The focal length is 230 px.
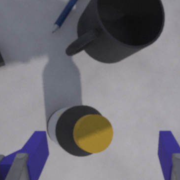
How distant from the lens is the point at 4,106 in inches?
10.98

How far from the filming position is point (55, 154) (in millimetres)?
290

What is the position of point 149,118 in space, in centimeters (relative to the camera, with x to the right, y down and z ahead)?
(9.1, 4.3, 33.4)

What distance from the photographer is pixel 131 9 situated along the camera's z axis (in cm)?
31.6

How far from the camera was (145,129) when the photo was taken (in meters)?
0.33

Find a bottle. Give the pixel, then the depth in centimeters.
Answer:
(80, 130), 17.5 centimeters

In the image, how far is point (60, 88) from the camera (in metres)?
0.30

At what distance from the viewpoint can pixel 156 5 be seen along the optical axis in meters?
0.27

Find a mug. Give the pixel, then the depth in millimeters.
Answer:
[121, 18], 333 millimeters

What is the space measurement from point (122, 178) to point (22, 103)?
0.17 metres

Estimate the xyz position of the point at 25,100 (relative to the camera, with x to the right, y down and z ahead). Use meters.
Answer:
(-0.078, 0.013, 0.287)

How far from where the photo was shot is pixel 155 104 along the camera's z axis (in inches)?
13.36

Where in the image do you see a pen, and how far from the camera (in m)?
(74, 0), 0.309 m

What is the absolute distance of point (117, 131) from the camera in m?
0.32
